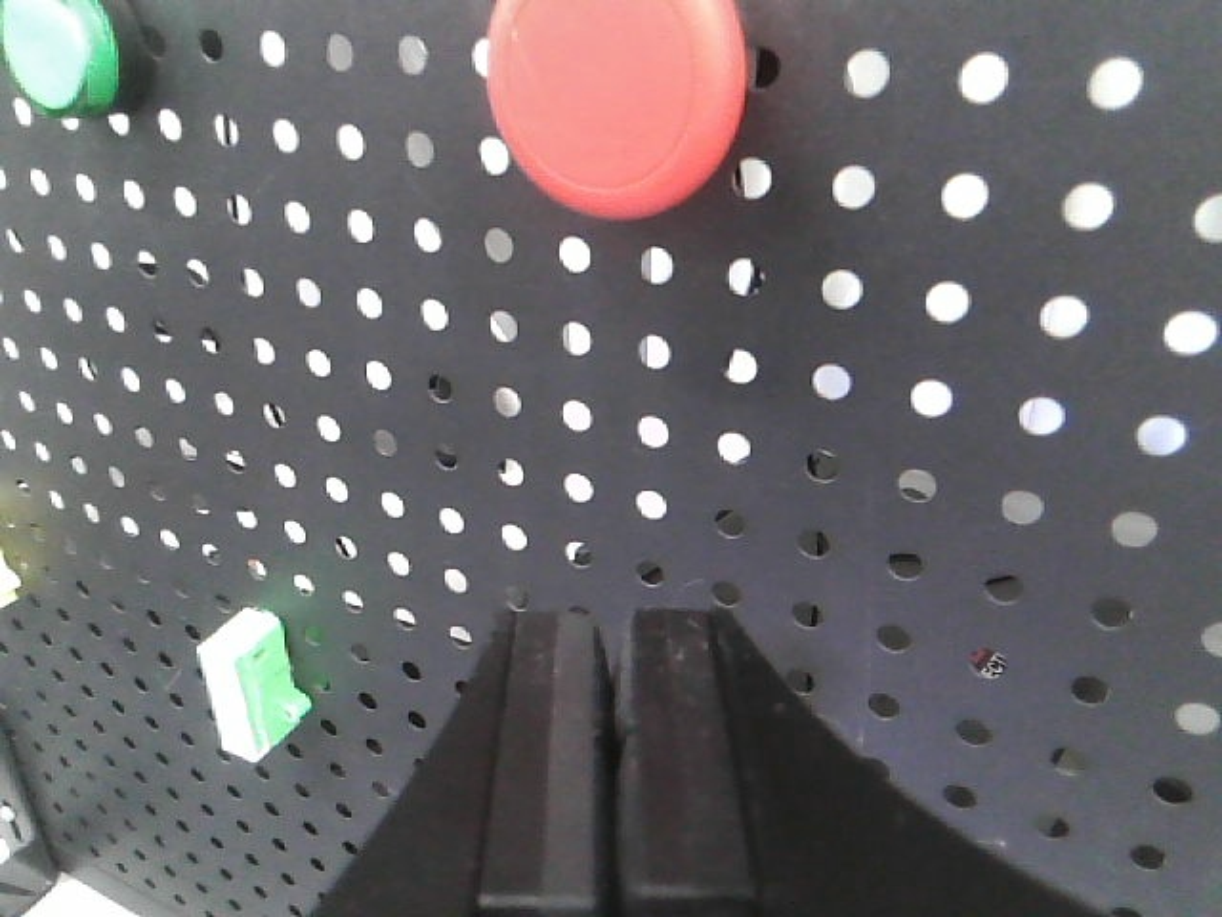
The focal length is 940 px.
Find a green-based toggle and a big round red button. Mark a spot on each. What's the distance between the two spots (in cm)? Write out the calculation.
Green-based toggle: at (252, 684), depth ≈ 25.1 cm
Big round red button: at (615, 94), depth ≈ 14.3 cm
Difference in the image plane ≈ 15.2 cm
Depth difference = 25.1 - 14.3 = 10.8 cm
Distance = √(difference in the image plane² + depth difference²) = √(15.2² + 10.8²) = 18.6 cm
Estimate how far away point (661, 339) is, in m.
0.180
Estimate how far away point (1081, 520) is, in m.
0.159
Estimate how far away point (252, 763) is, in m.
0.299
